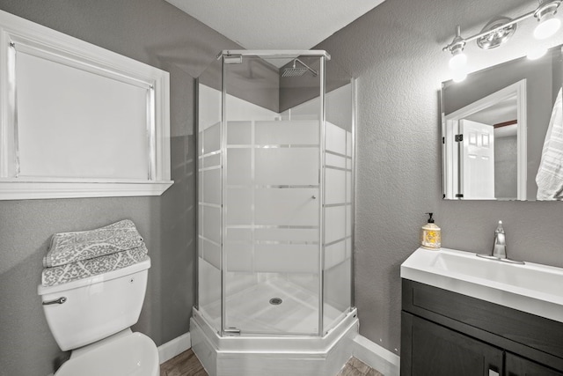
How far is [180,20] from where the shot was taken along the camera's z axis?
5.54 ft

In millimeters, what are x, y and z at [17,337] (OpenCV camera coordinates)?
(-1302, 737, 1122)

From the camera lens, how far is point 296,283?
1.91 metres

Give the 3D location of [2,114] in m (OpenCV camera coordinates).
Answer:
(-1.28, -0.33, 1.04)

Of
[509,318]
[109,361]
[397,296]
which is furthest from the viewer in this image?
[397,296]

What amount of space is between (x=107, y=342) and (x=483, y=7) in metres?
2.62

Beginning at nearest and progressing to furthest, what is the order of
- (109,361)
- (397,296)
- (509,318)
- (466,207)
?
(509,318) → (109,361) → (466,207) → (397,296)

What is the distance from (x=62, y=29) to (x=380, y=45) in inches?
75.2

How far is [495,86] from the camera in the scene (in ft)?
3.82

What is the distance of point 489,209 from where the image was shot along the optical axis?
1187mm

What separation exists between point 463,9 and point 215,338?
7.90 ft

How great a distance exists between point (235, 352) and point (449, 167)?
1656mm

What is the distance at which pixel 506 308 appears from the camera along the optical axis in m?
0.85

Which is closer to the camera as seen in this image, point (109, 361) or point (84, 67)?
point (109, 361)

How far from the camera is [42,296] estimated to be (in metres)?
1.01

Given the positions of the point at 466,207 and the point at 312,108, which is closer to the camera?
the point at 466,207

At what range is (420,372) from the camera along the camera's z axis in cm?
107

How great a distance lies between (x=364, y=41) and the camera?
5.53 ft

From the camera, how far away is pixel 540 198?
40.9 inches

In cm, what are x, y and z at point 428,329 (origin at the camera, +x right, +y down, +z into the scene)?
(68, 65, 104)

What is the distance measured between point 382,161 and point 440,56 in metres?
0.68

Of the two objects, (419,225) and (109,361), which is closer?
(109,361)

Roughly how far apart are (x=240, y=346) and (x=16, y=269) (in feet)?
4.02
